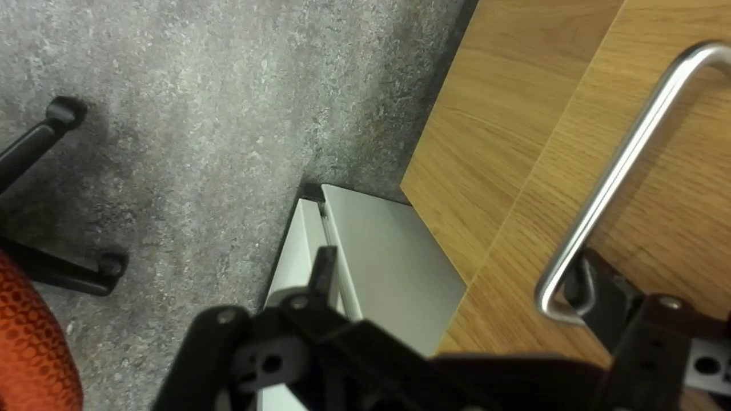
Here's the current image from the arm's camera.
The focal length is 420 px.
**Work out how far the floor at [200, 115] is from the camera's viewpoint.
[A] 33.9 inches
[B] 16.1 inches**
A

**Point [69, 28] from the floor at [200, 115], distance?
[A] 2.4 inches
[B] 10.2 inches
[C] 4.9 inches**
B

**Estimate how far from the lens point [216, 76] is.
[A] 32.8 inches
[B] 47.5 inches**
A

**Of the two, point [125, 193] and point [124, 363], which one is farther back?
[A] point [125, 193]
[B] point [124, 363]**
B

**Which sits further from the lens, point [69, 28] or point [52, 351]?
[A] point [52, 351]
[B] point [69, 28]**
B

**In three-dimensional space, how far apart are point [124, 363] and point [216, 76]?
[A] 16.2 inches
[B] 30.3 inches**
B

**Depth estimate for point [242, 131], please.
[A] 23.1 inches
[B] 34.9 inches**
B

